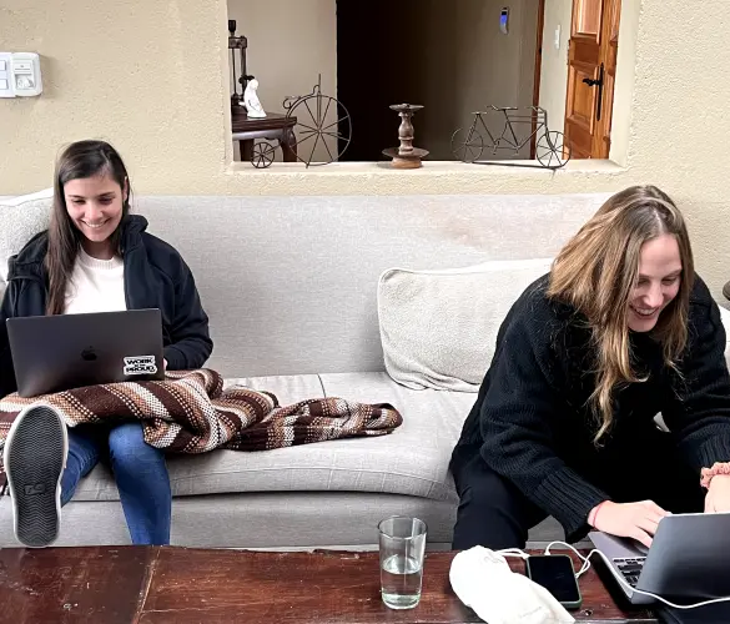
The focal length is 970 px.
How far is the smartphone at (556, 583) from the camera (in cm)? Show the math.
Edge pixels: (526, 558), (581, 603)
Real span parallel to the image plane ≈ 9.4 cm
Apparent span = √((581 - 526)² + (603 - 558)²) = 71 px
Distance from the camera = focal length · real span / apparent span = 970 · 9.4 / 71 = 128.4 cm
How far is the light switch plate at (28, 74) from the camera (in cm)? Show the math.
Edge pixels: (24, 52), (28, 97)
Real span parallel to the image plane ≈ 11.4 cm
Apparent span = √((28 - 24)² + (97 - 52)²) = 45 px
Distance from the camera = focal length · real span / apparent span = 970 · 11.4 / 45 = 245.7 cm
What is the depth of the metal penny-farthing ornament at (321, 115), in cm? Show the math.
Edge pixels: (317, 77), (340, 158)
Real span parallel to the image plane ≈ 35.8 cm
Apparent span = √((340 - 317)² + (158 - 77)²) = 84 px
Distance from the camera = focal length · real span / apparent span = 970 · 35.8 / 84 = 413.4 cm
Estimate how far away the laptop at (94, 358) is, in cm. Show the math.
Edge pixels: (10, 356), (163, 344)
Real span parallel to the image plane ≈ 28.4 cm
Apparent span = √((163 - 10)² + (356 - 344)²) = 153 px
Distance from the camera = focal length · real span / apparent span = 970 · 28.4 / 153 = 180.1 cm
